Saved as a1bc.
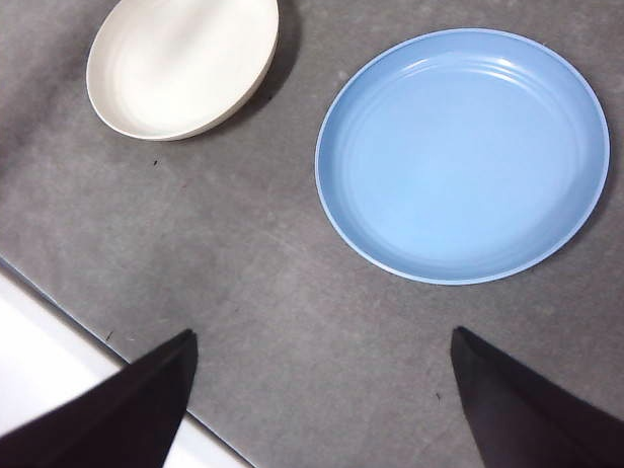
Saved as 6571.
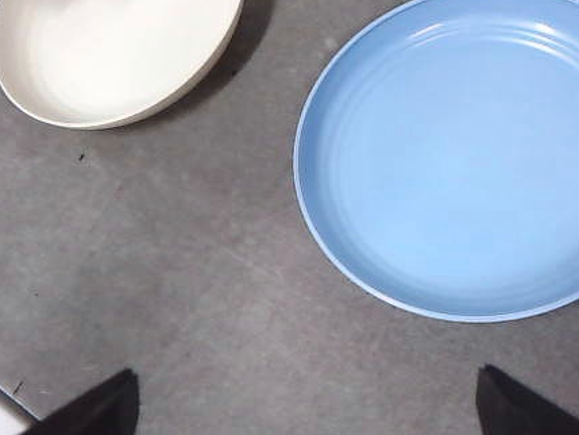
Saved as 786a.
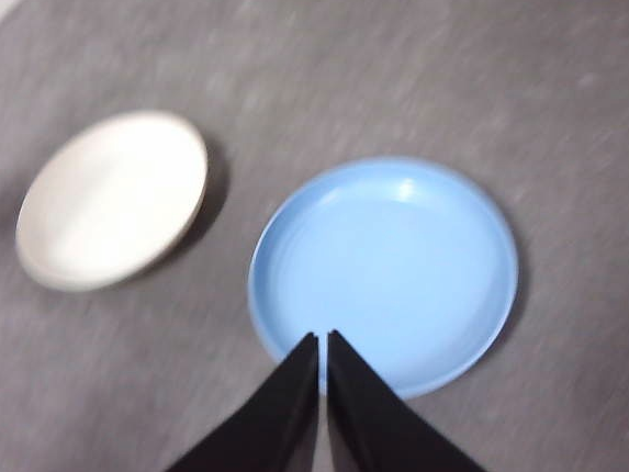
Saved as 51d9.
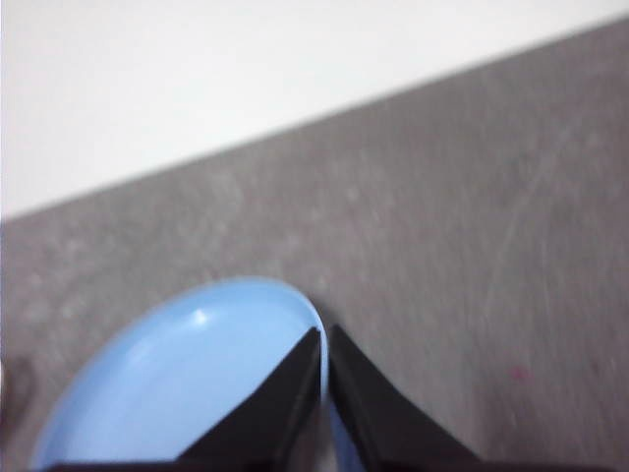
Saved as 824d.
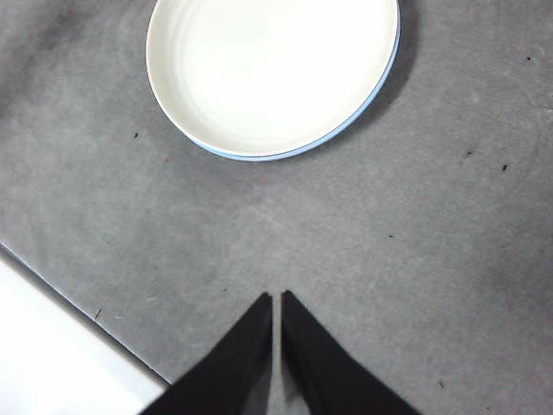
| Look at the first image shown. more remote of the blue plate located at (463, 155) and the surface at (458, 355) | blue plate located at (463, 155) |
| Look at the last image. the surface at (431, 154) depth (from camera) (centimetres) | 30.7 |
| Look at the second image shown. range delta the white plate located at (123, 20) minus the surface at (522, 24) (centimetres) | 9.4 |
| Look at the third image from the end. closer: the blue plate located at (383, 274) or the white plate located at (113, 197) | blue plate |
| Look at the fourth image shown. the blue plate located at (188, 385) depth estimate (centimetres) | 31.1 |
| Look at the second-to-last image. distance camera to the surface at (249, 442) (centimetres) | 7.0 |
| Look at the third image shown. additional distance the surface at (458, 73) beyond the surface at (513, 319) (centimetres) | 12.4 |
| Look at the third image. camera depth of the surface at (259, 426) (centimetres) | 8.0 |
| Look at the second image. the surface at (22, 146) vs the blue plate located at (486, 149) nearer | blue plate located at (486, 149) |
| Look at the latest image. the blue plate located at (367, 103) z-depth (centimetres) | 30.3 |
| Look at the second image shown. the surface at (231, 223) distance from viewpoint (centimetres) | 38.0 |
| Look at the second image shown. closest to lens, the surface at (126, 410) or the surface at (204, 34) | surface at (126, 410) |
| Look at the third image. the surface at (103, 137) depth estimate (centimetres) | 53.8 |
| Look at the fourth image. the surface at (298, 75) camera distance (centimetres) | 66.7 |
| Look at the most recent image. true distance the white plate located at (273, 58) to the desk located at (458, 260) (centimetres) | 21.4 |
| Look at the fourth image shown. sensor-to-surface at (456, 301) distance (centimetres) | 30.1 |
